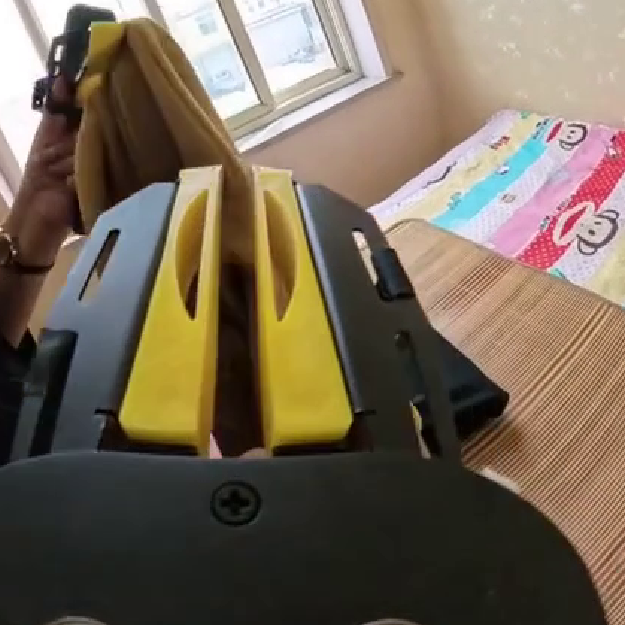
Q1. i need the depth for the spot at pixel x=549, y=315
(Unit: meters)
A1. 0.832

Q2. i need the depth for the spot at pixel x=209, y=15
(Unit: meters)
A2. 1.301

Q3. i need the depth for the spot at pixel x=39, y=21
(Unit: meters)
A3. 0.991

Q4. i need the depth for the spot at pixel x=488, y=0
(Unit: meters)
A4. 1.197

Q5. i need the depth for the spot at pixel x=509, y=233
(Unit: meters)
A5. 1.041

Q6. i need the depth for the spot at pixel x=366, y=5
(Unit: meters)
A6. 1.381

